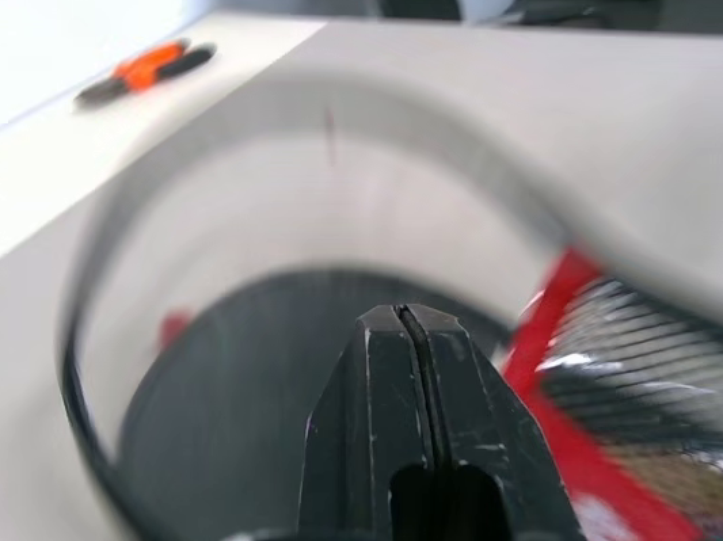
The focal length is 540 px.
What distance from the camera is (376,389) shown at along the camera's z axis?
0.219 ft

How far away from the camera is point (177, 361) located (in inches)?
10.04

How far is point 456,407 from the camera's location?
0.215 ft

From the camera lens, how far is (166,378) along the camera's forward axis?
24.8 cm

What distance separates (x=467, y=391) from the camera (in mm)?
68

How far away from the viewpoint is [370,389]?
67mm

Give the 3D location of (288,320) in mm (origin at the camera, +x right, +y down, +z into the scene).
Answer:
(-37, 25, 269)

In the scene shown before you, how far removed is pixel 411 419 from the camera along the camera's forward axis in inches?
2.51

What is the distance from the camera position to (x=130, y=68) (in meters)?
0.62

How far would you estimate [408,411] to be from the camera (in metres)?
0.07
